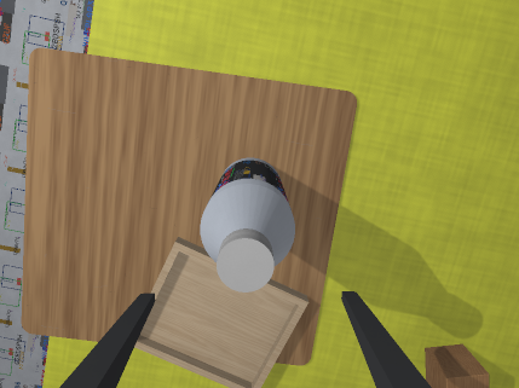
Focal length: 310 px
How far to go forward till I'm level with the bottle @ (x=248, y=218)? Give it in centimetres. Close to 4.2 centimetres.
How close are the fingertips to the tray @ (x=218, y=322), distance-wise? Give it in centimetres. My estimate: 22.6 centimetres.
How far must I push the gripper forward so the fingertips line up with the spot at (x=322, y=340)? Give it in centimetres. Approximately 17.6 centimetres.
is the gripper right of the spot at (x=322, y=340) No.
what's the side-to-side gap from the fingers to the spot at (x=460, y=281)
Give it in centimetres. Should be 22.3 centimetres to the right.
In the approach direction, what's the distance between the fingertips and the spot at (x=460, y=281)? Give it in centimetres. That'd be 17.6 centimetres.
